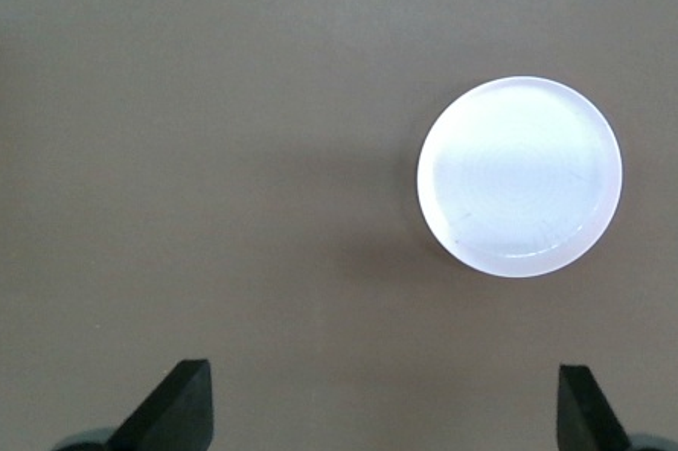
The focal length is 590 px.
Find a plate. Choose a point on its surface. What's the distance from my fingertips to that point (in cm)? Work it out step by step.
Where the fingertips would meet: pixel (390, 378), depth: about 16.4 cm
Plate: pixel (521, 157), depth: about 53.9 cm
Ahead = object depth - fingertip depth = 53.9 - 16.4 = 37.5 cm
Right of the fingertips: about 9.5 cm
Down from the fingertips: about -6.6 cm
Total distance = sqrt(ahead^2 + right^2 + down^2) = sqrt(37.5^2 + 9.5^2 + (-6.6)^2) = 39.2 cm
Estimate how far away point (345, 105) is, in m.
0.536
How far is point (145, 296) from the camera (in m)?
0.567
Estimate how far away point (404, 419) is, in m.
0.592
